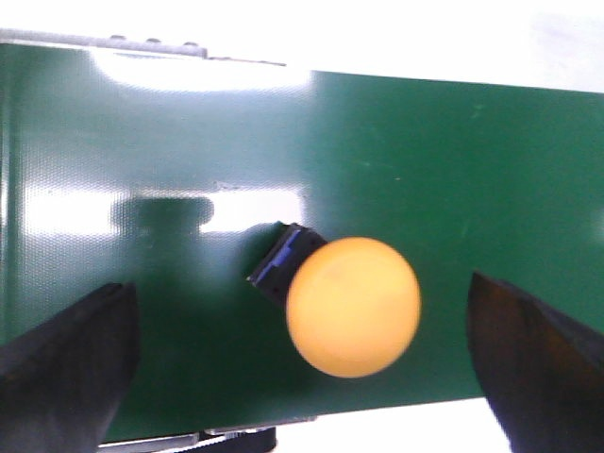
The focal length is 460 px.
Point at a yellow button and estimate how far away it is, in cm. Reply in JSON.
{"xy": [353, 305], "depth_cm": 13.9}
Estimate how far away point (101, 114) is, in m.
0.177
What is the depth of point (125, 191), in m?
0.179
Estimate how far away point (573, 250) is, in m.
0.230
